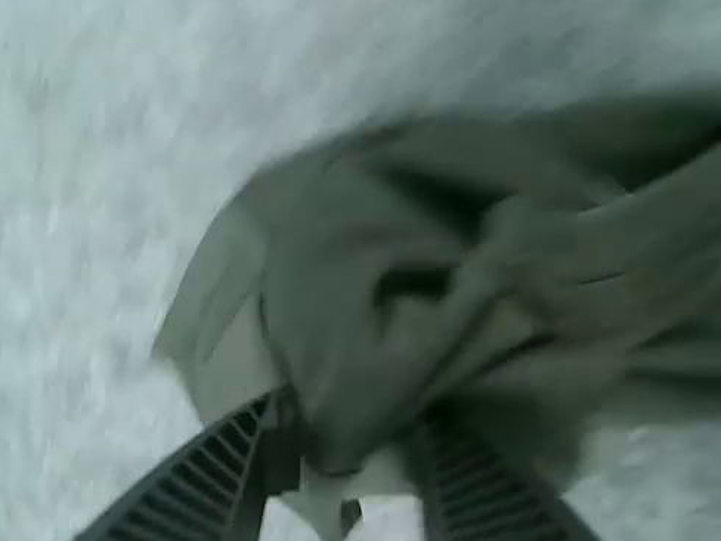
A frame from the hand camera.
### Where along the depth axis is the spot at pixel (183, 494), counting from the camera?
9.8 cm

### At what distance from the camera does the spot at pixel (692, 500) appear?
21.7 cm

### What depth would a depth sensor at the camera report for the spot at pixel (702, 76)?
21.3 cm

### Which one is closer to the lens, the spot at pixel (513, 506) or the spot at pixel (497, 18), in this image?
the spot at pixel (513, 506)

### depth of the spot at pixel (658, 84)
21.5 cm

### Estimate the real-world distance between the spot at pixel (692, 500) and the spot at pixel (702, 76).
13.4 cm

### In this picture, how far from the camera is the spot at pixel (321, 144)?
22.8 cm

